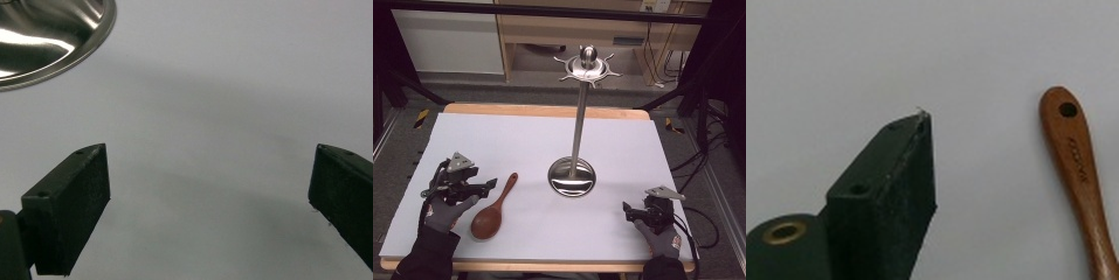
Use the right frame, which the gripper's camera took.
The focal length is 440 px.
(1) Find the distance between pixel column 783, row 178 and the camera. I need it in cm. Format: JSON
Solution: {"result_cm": 22.8}
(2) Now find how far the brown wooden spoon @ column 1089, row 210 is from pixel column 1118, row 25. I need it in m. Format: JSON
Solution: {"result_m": 0.131}
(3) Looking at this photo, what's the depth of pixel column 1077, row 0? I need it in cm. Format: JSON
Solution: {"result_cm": 26.8}
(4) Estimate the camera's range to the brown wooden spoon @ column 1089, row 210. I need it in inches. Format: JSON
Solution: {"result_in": 7.4}
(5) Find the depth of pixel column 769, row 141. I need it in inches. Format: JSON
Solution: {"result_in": 9.4}
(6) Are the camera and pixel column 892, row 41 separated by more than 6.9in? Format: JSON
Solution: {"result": true}
